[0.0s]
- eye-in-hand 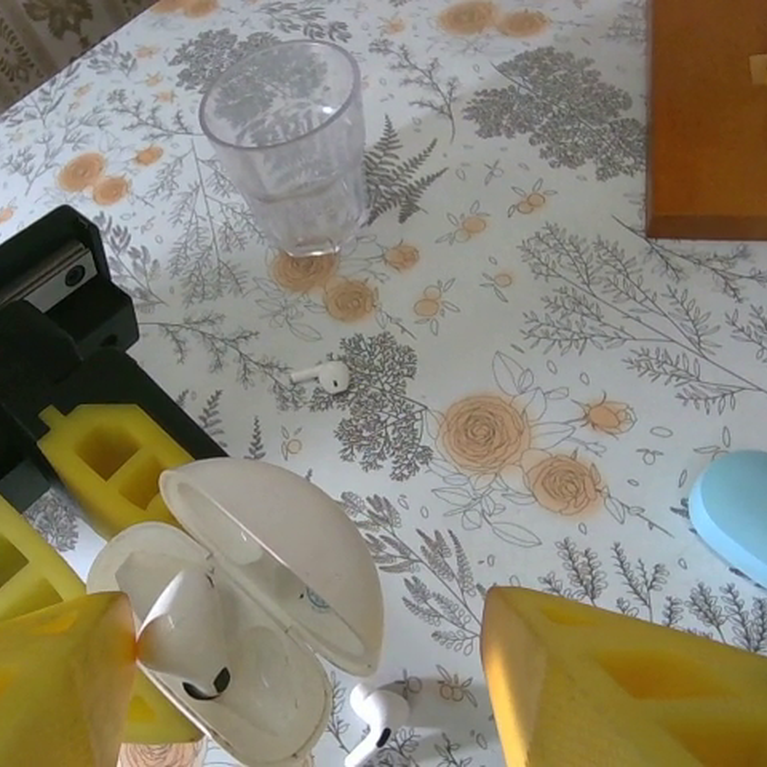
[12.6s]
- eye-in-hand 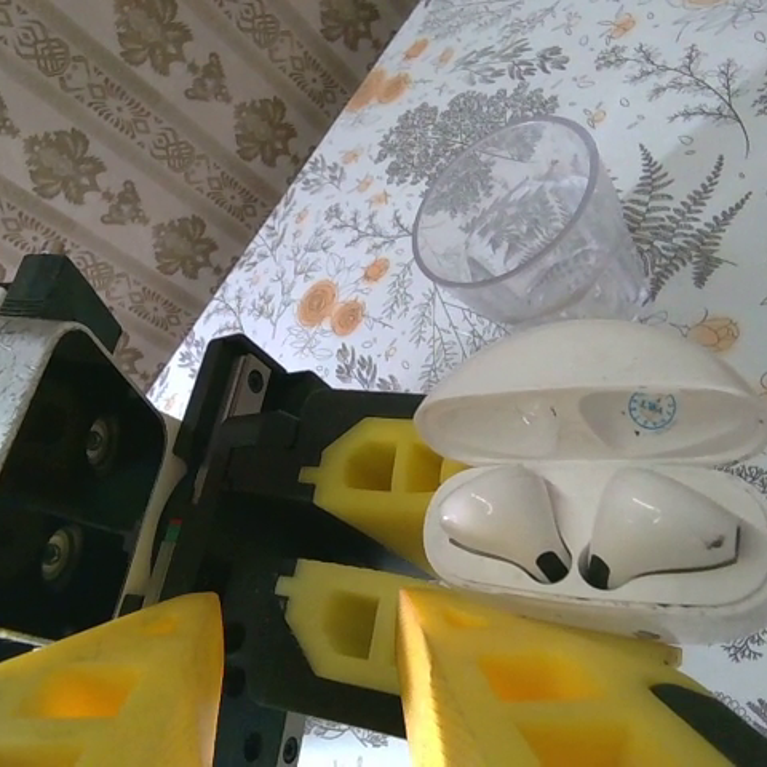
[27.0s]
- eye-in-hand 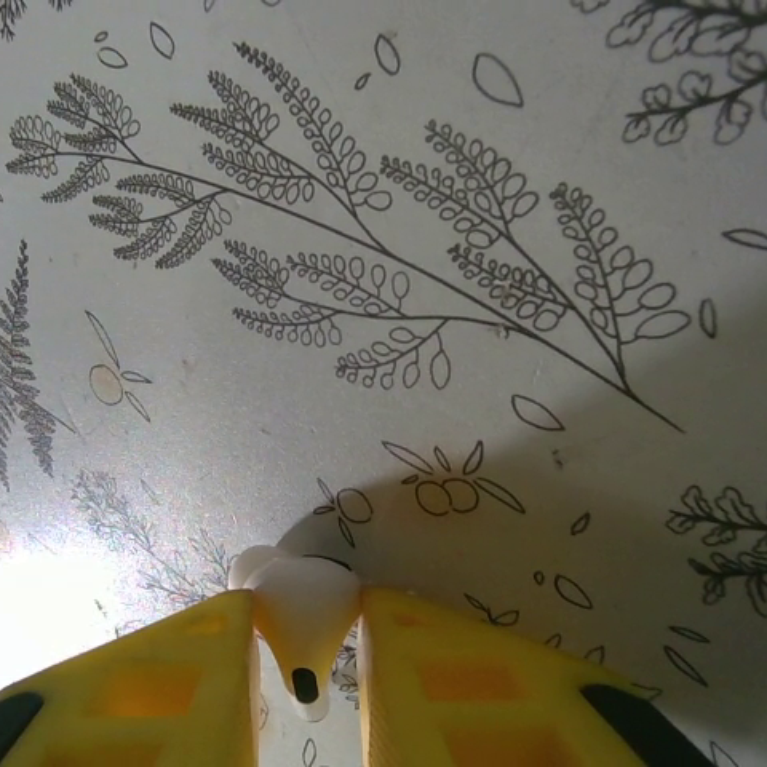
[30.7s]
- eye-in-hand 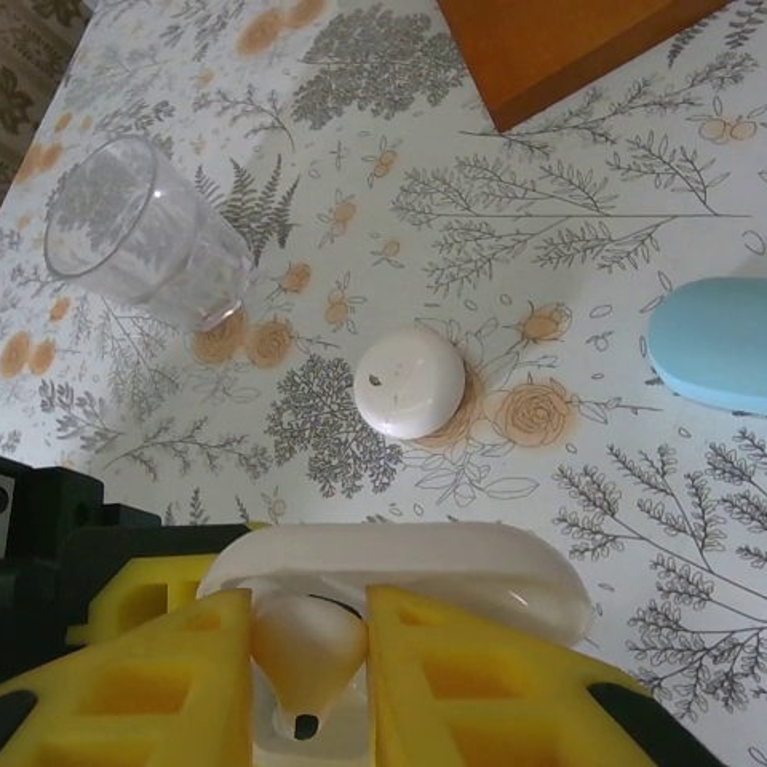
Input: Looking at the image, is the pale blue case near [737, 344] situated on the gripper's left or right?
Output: Should be right.
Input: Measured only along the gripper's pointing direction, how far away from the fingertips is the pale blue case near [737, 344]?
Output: 4.3 inches forward.
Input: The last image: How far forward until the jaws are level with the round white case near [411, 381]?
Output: Around 6.6 inches to go.
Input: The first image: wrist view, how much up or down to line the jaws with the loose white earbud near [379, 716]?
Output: Roughly 5.5 inches down.
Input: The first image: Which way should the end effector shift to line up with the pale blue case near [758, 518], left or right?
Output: Pretty sure it's right.
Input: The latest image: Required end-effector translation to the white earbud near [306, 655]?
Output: 0.0 inches left, 0.1 inches down and 0.2 inches back to get there.
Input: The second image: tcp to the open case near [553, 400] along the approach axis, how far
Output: Roughly 0.4 inches ahead of the tips.
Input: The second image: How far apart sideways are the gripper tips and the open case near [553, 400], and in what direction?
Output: Just about 1.4 inches right.
